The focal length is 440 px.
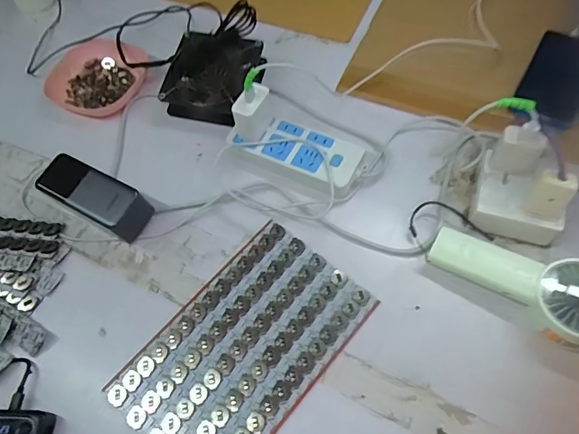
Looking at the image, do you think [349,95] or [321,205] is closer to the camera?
[321,205]

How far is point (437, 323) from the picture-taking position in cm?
45.3

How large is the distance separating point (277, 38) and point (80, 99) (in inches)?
12.40

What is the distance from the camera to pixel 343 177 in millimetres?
523

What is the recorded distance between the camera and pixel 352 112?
0.608 meters

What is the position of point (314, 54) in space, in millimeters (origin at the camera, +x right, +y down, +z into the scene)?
(36, -241, 653)

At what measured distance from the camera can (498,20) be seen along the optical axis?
2.250 feet

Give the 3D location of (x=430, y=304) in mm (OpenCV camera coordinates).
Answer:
(148, 91, 464)

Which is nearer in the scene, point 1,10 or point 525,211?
point 525,211

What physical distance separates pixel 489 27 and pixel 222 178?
476 mm

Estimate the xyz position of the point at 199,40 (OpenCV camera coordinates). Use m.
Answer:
(-0.127, -0.250, 0.621)

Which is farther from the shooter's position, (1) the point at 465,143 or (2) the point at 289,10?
(2) the point at 289,10

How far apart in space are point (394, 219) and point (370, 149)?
0.103 meters

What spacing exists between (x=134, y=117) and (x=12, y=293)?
0.939 ft

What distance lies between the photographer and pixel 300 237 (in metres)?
0.514

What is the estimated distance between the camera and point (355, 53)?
674 millimetres

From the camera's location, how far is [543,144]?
0.451 meters

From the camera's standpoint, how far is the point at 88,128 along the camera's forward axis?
62.4 cm

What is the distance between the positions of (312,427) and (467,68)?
1.650ft

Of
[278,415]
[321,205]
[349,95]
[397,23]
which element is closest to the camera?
[278,415]

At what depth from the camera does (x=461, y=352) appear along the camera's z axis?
43.7 centimetres

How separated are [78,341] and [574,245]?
1.812ft

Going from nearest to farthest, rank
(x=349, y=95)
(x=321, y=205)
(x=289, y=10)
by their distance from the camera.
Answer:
(x=321, y=205) → (x=349, y=95) → (x=289, y=10)
